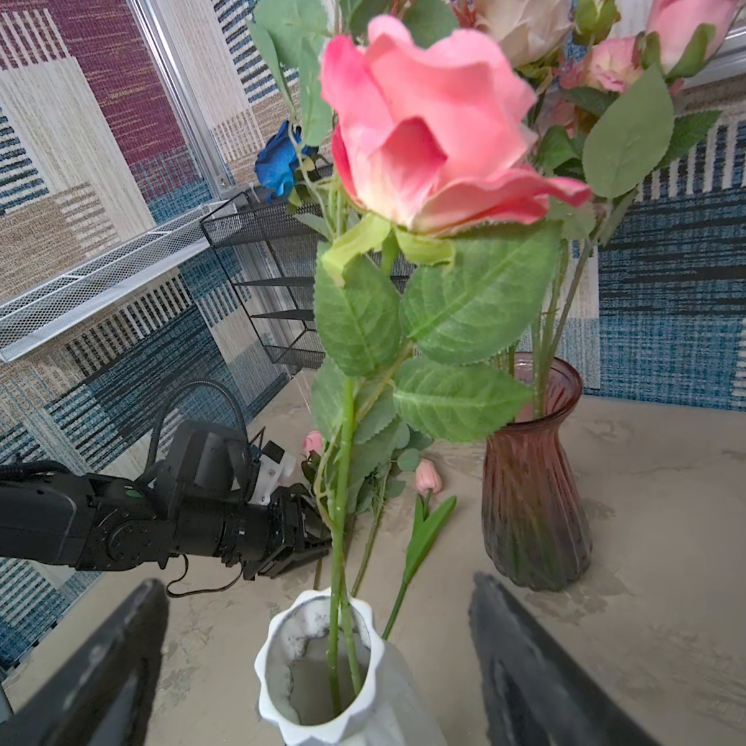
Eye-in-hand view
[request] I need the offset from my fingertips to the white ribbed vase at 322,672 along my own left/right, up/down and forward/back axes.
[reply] right by 0.0in, down by 6.6in, forward by 3.3in
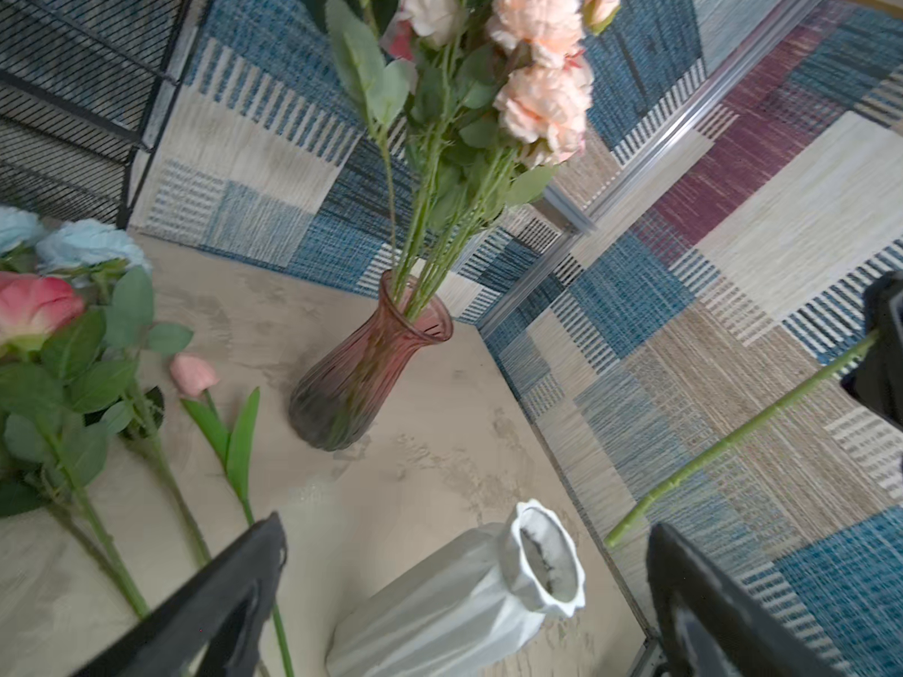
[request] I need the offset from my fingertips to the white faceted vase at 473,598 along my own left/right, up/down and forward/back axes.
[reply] right by 0.1in, down by 6.9in, forward by 3.4in
